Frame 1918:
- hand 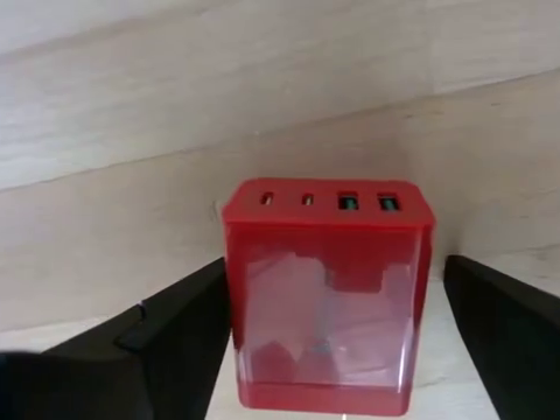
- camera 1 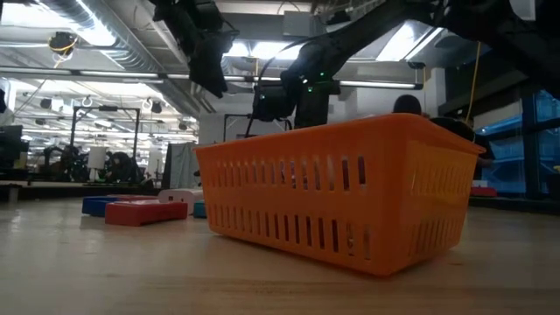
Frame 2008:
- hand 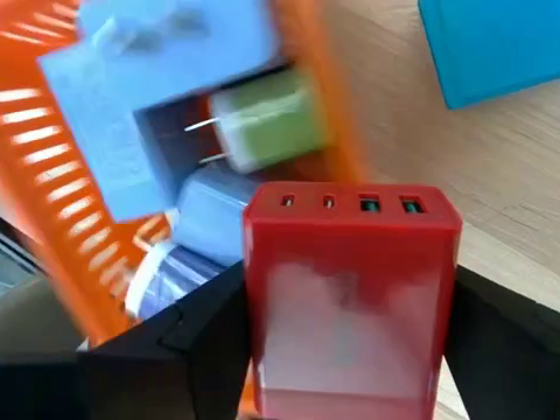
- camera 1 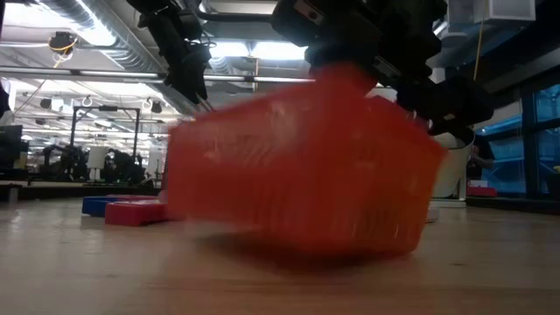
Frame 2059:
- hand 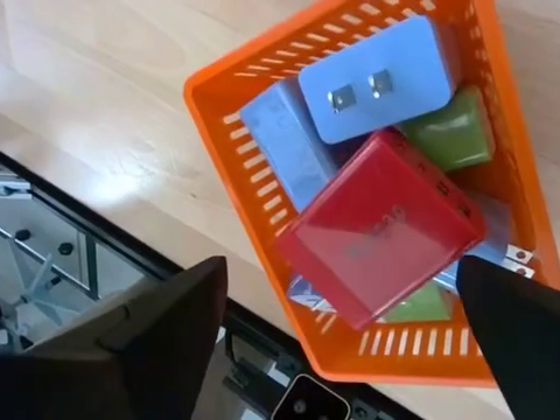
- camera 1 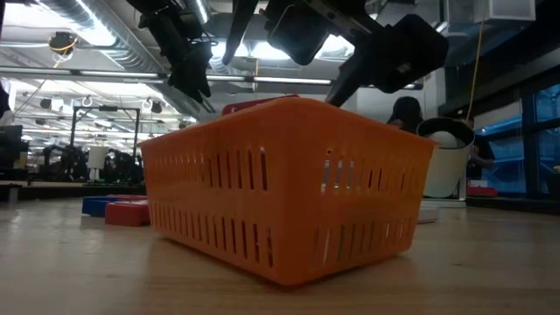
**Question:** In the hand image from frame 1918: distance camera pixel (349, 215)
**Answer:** 79mm

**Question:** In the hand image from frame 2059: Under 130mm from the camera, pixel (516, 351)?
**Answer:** yes

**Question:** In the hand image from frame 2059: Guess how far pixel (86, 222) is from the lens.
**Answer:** 333mm

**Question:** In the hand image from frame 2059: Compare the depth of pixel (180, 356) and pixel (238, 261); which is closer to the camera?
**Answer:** pixel (180, 356)

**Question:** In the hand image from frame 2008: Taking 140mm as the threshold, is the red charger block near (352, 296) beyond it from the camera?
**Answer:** no

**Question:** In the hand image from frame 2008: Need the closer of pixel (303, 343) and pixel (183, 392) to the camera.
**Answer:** pixel (183, 392)

